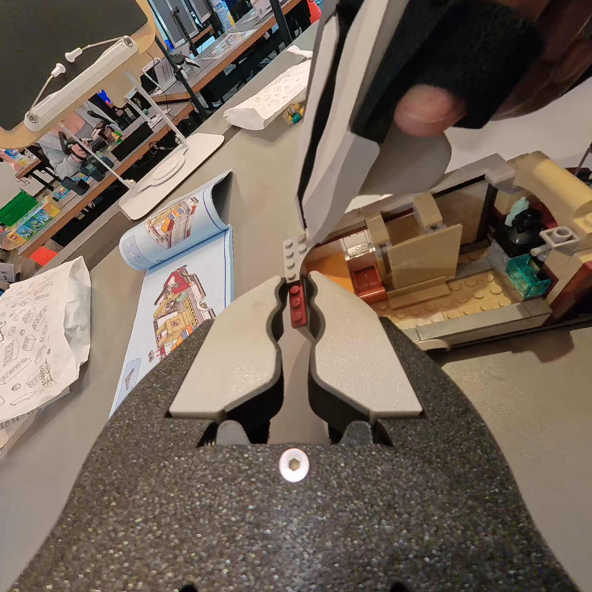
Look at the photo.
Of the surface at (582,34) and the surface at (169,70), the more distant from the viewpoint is the surface at (169,70).
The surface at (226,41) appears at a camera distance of 1708 millimeters.
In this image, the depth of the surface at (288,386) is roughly 171 millimeters.
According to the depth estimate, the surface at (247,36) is 1502 millimeters from the camera.
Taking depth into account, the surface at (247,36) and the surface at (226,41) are 331 millimeters apart.
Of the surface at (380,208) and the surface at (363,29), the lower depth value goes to the surface at (363,29).
